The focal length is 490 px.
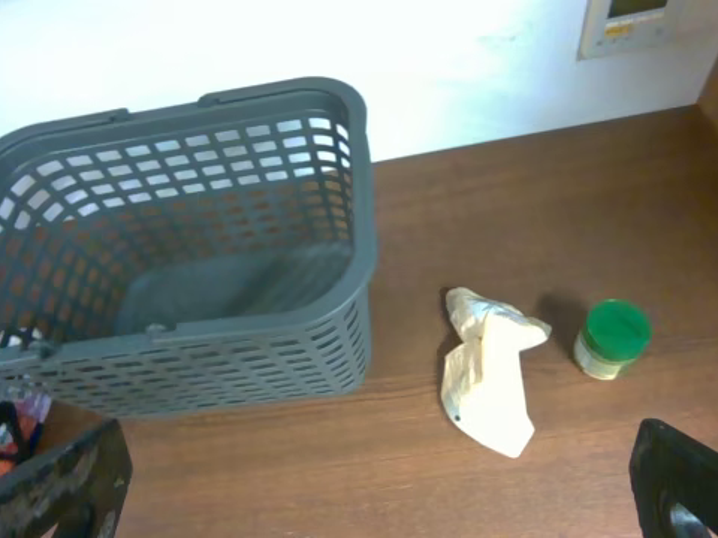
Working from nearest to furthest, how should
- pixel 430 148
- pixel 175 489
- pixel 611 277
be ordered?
1. pixel 175 489
2. pixel 611 277
3. pixel 430 148

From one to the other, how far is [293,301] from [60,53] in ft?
1.447

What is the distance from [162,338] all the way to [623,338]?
44.7 centimetres

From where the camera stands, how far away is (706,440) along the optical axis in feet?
1.661

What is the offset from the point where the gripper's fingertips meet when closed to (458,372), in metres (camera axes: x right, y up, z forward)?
(0.111, -0.086, 0.464)

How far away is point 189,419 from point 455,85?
60.1 centimetres

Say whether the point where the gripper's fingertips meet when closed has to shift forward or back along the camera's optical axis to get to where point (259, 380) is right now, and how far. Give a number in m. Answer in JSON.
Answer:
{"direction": "forward", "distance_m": 0.399}

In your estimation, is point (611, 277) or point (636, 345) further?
point (611, 277)

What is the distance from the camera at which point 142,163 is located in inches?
24.18

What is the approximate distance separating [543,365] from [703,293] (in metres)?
0.233

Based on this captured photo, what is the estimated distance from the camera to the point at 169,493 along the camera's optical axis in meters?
0.584

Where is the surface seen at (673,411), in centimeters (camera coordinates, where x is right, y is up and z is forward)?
(35.7, -16.2, 52.8)

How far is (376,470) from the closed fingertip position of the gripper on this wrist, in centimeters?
50.0

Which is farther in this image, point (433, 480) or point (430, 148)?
point (430, 148)

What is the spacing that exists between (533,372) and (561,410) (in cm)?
5.4

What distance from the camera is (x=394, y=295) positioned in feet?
2.232

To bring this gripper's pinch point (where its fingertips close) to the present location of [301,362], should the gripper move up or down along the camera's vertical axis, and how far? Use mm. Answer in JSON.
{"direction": "down", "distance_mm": 50}

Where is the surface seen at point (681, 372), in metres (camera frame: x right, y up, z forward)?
(0.380, -0.123, 0.549)

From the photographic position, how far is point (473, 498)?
1.703 feet

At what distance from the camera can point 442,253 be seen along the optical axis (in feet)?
2.313

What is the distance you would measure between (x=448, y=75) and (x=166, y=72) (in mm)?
396

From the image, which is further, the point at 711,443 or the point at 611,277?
the point at 611,277

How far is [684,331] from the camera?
57.7 cm

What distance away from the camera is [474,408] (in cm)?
52.3

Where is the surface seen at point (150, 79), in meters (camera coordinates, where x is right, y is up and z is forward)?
(-0.288, 0.263, 0.684)

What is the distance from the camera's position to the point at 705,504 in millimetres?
67

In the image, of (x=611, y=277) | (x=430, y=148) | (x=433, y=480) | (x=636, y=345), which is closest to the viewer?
(x=636, y=345)
